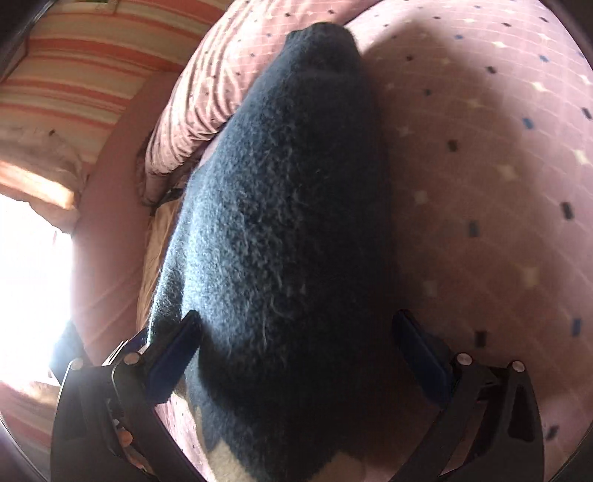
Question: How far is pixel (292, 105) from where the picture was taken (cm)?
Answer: About 9.7 centimetres

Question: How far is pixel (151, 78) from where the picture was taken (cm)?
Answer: About 100.0 centimetres

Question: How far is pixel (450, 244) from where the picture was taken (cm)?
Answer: About 9.1 centimetres

